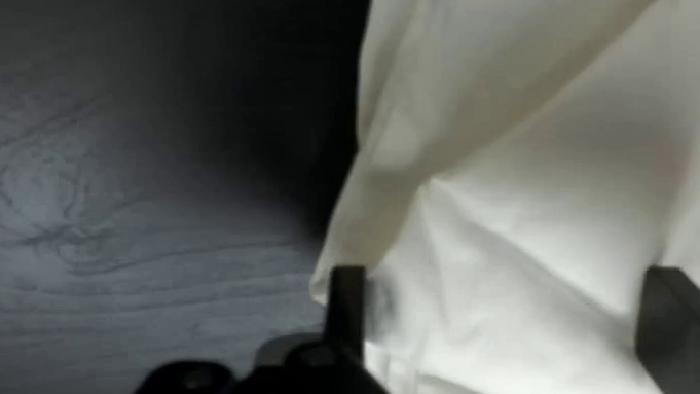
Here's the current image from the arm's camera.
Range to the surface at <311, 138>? 17.2 cm
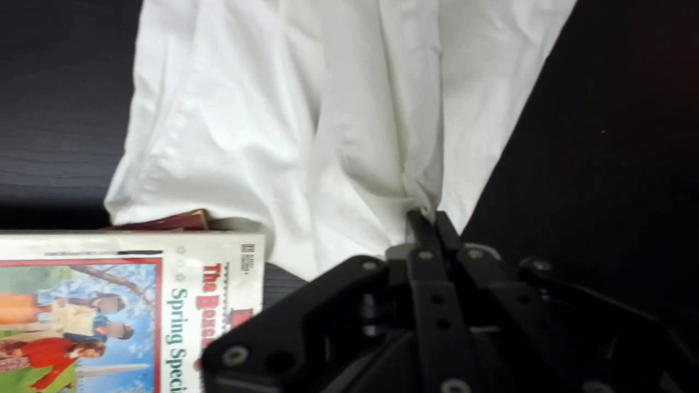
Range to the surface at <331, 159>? 19.9 cm
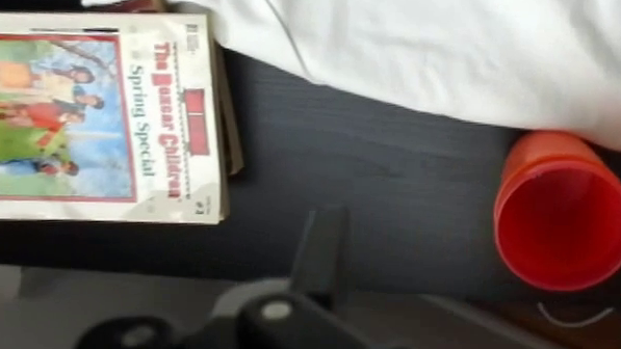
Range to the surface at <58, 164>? 54.4 cm
